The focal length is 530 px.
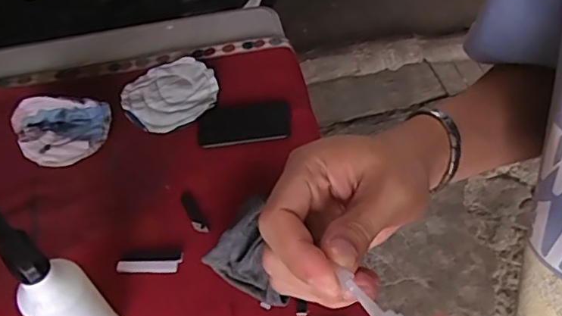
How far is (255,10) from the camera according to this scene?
1055mm

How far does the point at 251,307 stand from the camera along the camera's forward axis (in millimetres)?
697

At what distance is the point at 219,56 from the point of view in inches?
39.30

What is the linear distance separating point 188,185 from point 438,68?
139.5 cm

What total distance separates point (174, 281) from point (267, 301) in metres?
0.134

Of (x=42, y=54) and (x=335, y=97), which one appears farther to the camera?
(x=335, y=97)

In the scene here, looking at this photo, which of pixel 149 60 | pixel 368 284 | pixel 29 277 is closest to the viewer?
pixel 368 284

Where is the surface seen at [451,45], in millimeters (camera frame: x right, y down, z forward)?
(654, -429, 1964)

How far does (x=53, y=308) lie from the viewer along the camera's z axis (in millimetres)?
564

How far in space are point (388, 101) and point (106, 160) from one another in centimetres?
124.2

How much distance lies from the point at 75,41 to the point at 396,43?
1325 mm

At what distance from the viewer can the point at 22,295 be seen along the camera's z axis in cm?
56.2

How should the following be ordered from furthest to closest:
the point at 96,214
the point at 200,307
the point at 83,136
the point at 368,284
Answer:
1. the point at 83,136
2. the point at 96,214
3. the point at 200,307
4. the point at 368,284

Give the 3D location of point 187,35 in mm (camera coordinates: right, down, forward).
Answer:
(-181, -238, 1028)

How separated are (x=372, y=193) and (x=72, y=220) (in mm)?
640

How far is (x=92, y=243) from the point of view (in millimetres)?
770

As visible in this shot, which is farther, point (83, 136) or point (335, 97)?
point (335, 97)

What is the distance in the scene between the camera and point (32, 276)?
1.725 feet

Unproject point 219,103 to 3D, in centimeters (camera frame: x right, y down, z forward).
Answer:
(-10.6, -9.5, 91.9)

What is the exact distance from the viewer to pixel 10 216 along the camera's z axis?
31.79 inches

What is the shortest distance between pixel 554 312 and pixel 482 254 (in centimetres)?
122.4

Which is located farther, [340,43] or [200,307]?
[340,43]

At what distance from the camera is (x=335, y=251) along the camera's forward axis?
24.9 cm
